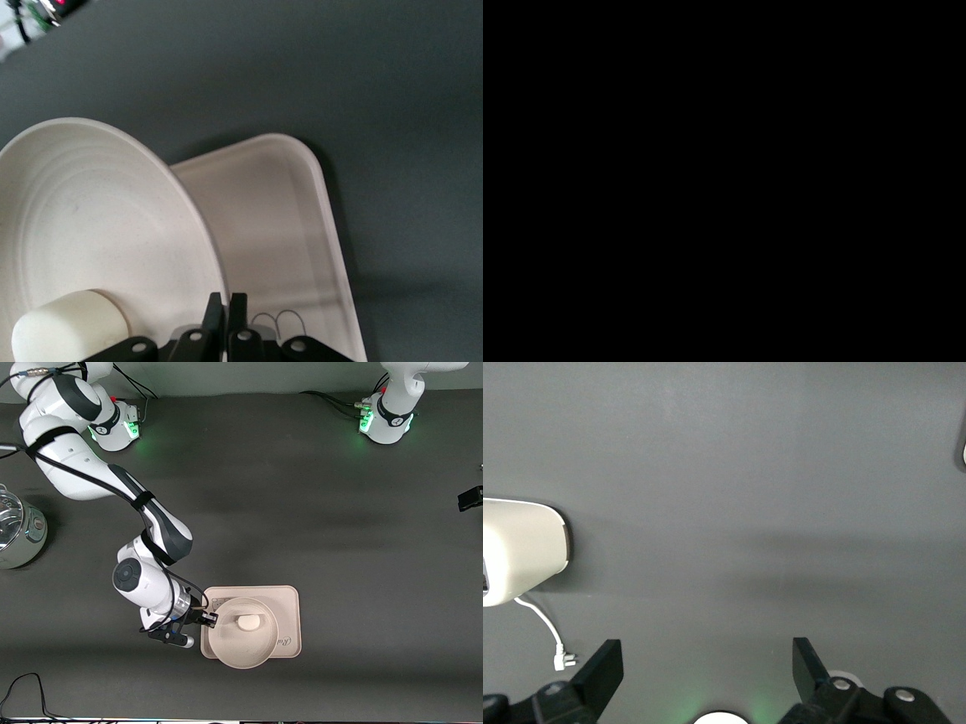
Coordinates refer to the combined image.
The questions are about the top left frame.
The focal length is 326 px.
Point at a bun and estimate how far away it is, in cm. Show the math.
Location: (64, 336)
Endpoints: (13, 357), (116, 306)
Apparent size = sqrt((116 - 13)^2 + (357 - 306)^2) = 115 px
Actual size ≈ 6.3 cm
Distance from the camera = focal length * actual size / apparent size = 326 * 6.3 / 115 = 17.9 cm
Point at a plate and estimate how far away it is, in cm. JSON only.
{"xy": [98, 217], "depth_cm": 18.3}
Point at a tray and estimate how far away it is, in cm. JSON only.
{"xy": [265, 217], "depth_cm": 23.4}
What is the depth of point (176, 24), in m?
0.26
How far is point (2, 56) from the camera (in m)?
0.34
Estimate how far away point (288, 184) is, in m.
0.23
